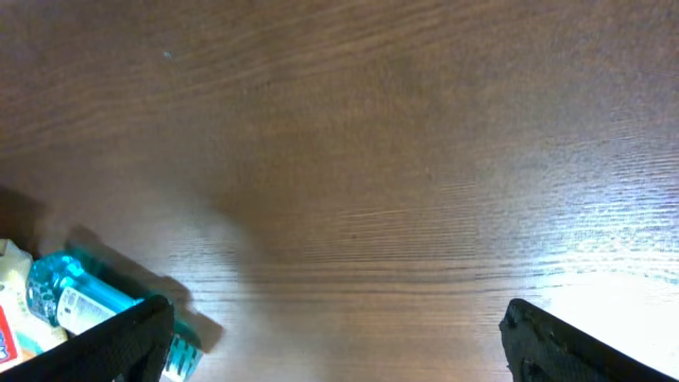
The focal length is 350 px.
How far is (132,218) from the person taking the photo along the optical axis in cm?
30.1

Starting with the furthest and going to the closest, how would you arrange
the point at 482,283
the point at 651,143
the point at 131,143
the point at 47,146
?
the point at 47,146
the point at 131,143
the point at 482,283
the point at 651,143

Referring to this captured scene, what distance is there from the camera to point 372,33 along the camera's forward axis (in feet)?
0.66

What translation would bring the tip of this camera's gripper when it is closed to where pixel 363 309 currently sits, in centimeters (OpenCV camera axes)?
(2.1, 5.9, 17.7)

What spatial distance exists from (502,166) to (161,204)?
26.1cm

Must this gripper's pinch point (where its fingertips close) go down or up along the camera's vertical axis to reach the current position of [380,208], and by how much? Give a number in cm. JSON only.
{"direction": "up", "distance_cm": 2.2}

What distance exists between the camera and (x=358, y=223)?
0.811ft

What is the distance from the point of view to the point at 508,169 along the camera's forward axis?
20.9cm

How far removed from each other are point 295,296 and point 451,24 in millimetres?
226

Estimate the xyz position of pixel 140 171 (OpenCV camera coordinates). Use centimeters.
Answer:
(-16.1, -1.5, 28.1)

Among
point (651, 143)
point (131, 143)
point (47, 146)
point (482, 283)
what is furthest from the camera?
point (47, 146)

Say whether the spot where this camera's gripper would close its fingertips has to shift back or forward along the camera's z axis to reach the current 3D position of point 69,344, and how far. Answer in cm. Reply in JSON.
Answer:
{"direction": "back", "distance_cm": 2.9}

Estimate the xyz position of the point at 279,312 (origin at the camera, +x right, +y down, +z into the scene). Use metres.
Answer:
(-0.049, 0.105, 0.295)

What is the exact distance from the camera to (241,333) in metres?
0.32

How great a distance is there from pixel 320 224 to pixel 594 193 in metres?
0.17

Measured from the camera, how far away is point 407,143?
219 mm

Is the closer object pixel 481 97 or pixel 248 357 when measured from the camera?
pixel 481 97

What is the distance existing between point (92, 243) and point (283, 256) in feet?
0.65

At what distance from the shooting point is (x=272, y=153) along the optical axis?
246mm

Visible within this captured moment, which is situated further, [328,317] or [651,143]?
[328,317]

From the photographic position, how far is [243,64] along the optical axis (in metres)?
0.23

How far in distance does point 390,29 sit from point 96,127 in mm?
244

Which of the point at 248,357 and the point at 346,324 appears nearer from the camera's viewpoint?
the point at 346,324

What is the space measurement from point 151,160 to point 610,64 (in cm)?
31.0

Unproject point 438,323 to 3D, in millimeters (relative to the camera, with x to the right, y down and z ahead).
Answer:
(77, 100, 259)

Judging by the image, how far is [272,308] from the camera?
0.972 feet

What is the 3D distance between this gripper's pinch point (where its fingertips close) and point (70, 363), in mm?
58
